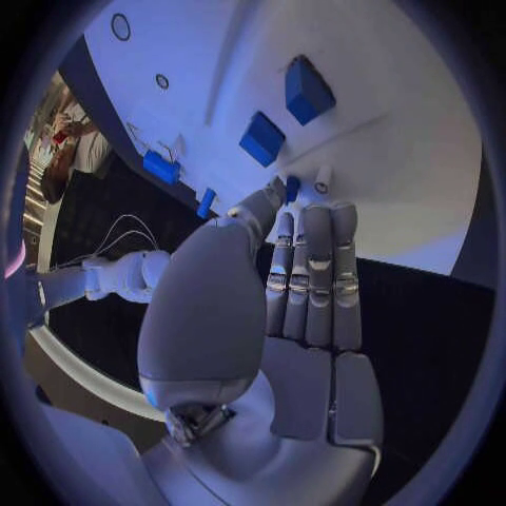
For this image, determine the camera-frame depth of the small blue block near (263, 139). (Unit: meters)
0.069 m
